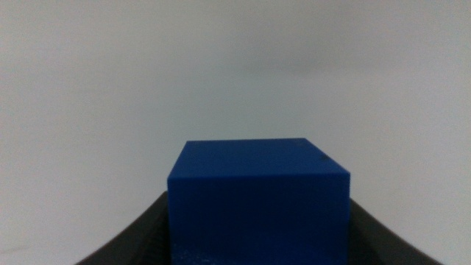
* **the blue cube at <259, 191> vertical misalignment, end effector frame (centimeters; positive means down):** -1.6
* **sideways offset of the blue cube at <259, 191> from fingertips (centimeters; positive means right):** 0.1
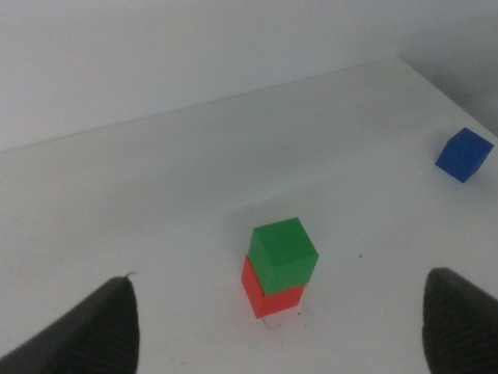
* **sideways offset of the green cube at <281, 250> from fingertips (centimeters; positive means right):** 1.3
